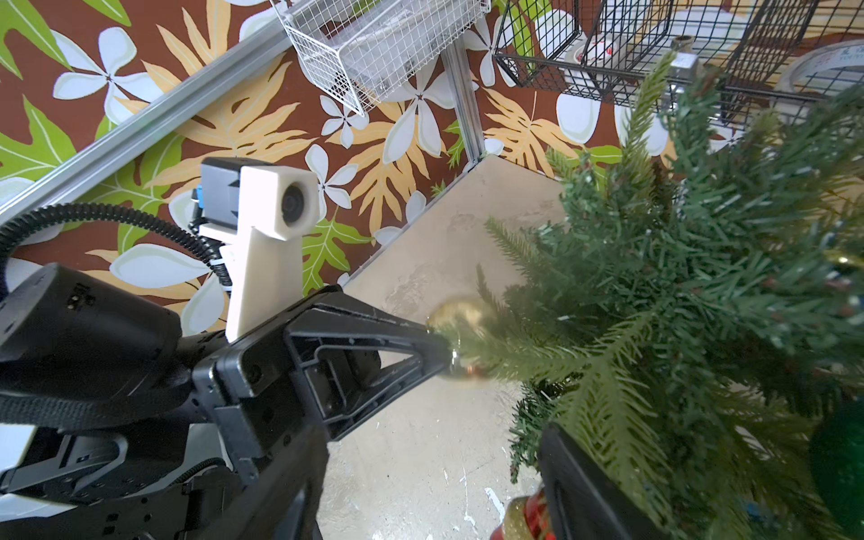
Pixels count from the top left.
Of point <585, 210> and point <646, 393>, point <585, 210> is higher.
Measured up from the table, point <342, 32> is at 36 cm.
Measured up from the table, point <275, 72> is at 36 cm.
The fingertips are 38 cm off the table.
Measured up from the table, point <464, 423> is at 0 cm.
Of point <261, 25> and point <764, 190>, point <764, 190> is lower.
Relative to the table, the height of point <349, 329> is 37 cm.
